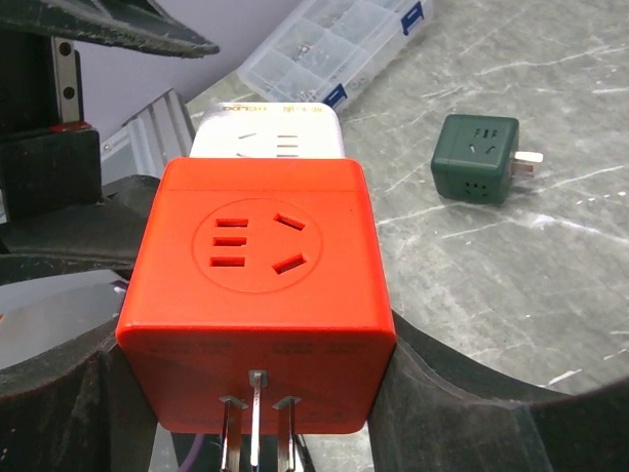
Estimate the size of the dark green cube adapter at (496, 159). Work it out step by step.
Physical size: about 8.2 cm
Edges: (433, 156), (535, 162)
Size in pixels = sqrt((535 - 433)^2 + (162 - 156)^2) = 102 px
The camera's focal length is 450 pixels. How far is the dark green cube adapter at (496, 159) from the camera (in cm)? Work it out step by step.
Depth = focal length * physical size / size in pixels = 450 * 8.2 / 102 = 36.2 cm
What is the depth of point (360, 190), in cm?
12.0
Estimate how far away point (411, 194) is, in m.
0.43
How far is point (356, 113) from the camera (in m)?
0.49
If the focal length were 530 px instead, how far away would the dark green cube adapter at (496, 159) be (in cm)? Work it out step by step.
Depth = focal length * physical size / size in pixels = 530 * 8.2 / 102 = 42.6 cm
